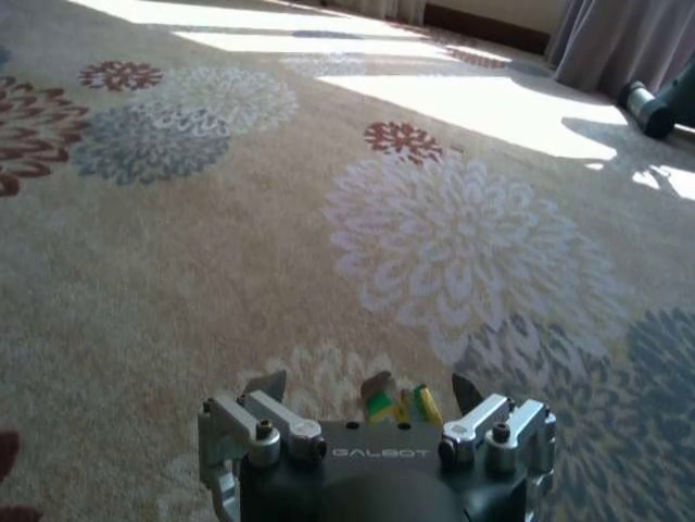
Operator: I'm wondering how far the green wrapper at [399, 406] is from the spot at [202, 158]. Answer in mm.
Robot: 585 mm
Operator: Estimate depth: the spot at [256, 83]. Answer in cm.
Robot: 109.5 cm
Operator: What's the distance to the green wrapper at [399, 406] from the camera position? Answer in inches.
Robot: 15.9 in
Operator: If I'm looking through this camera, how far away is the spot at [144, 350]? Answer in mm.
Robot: 423 mm
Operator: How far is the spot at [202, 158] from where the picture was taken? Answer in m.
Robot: 0.748 m
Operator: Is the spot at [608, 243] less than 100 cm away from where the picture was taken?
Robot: yes
